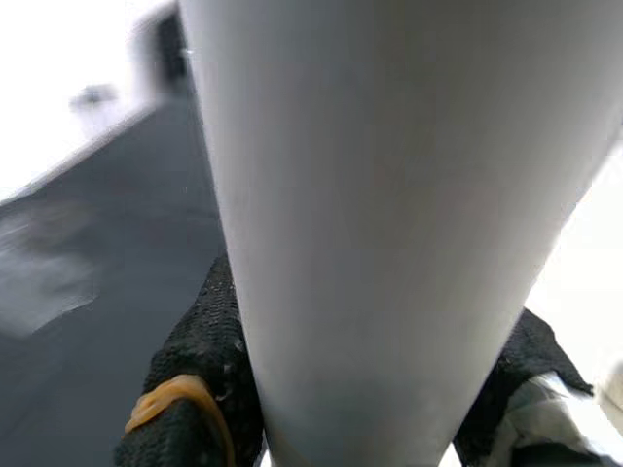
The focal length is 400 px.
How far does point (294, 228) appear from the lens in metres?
0.05

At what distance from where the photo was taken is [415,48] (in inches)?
1.48

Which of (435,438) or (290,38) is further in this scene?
(435,438)

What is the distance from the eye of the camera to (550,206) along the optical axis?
4.7 cm

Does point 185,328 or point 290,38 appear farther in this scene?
point 185,328

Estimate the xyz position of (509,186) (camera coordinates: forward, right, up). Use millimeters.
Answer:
(44, 22, 5)

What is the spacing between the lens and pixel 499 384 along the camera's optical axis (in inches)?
2.25

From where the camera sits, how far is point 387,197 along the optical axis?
0.04 m

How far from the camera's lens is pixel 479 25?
36 mm

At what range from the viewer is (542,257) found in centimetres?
5.4

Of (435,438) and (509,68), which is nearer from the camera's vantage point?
(509,68)

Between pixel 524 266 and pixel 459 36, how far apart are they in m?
0.03

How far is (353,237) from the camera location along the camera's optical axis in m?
0.05

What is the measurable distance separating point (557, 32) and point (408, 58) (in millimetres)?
14

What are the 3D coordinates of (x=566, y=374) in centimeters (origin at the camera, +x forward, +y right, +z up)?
(5.7, 3.7, -2.1)

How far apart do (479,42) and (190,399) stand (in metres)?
0.05
